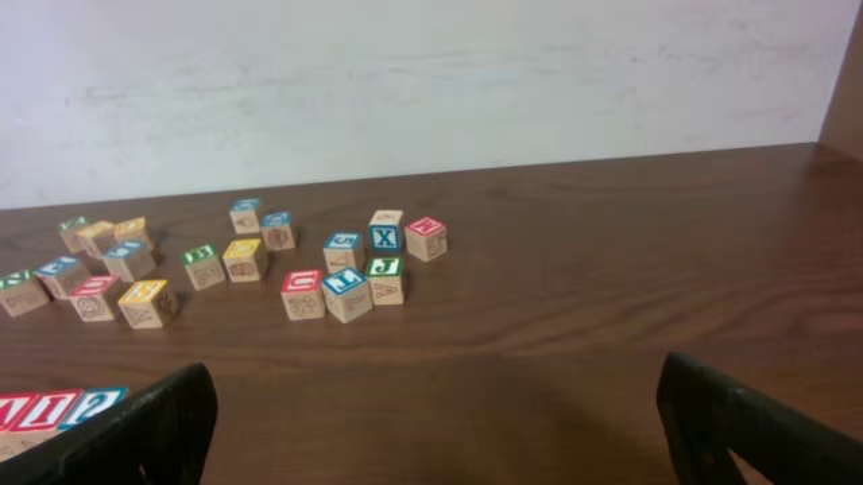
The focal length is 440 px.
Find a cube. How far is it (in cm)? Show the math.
Location: (345, 284)
Edges: (337, 272), (356, 316)
Apparent size = sqrt((356 - 337)^2 + (316 - 272)^2) = 48 px
Real size ≈ 4.0 cm
Distance from the camera = focal length * real size / apparent size = 440 * 4.0 / 48 = 36.7 cm
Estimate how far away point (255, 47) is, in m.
0.533
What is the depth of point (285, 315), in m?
0.379
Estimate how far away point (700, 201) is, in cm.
49.5
